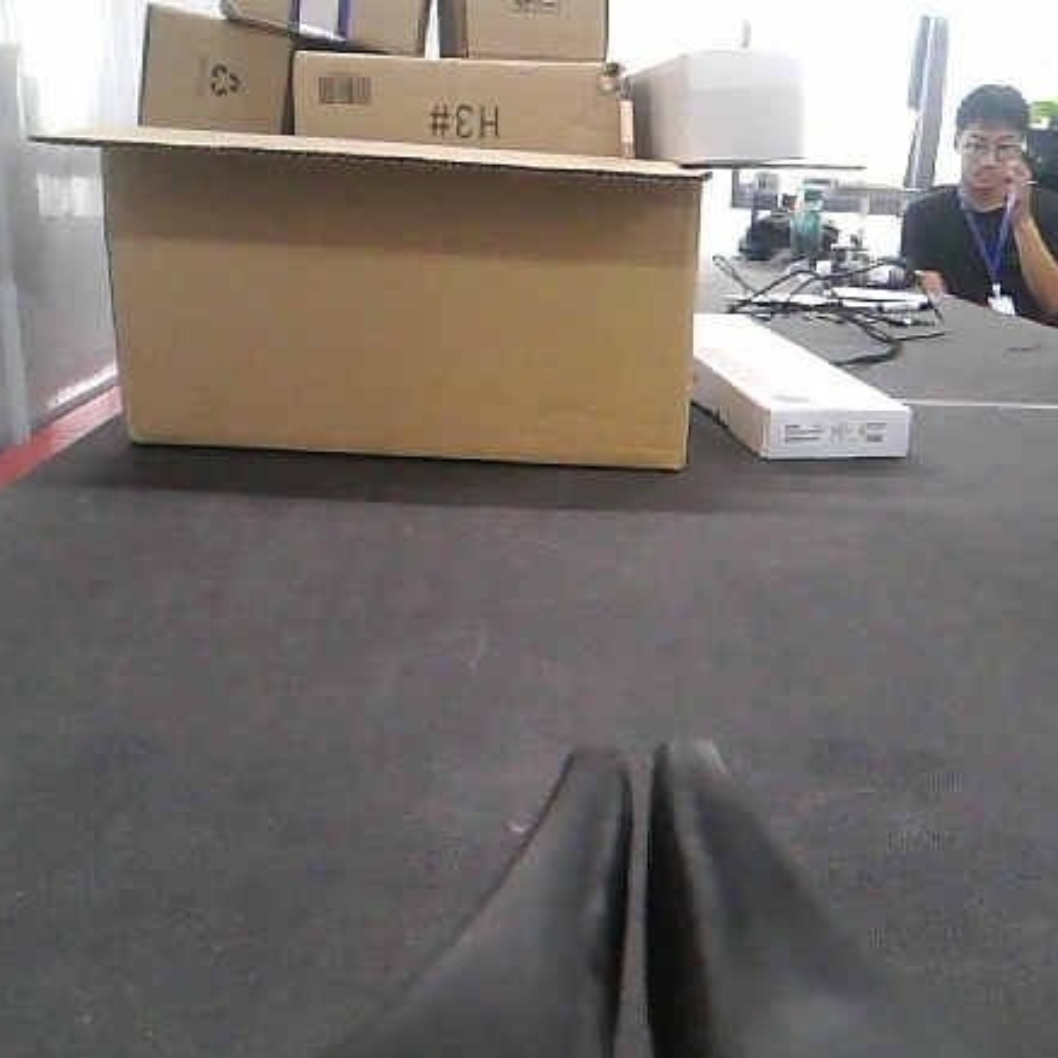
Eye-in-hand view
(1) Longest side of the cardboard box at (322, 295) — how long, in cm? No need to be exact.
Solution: 44
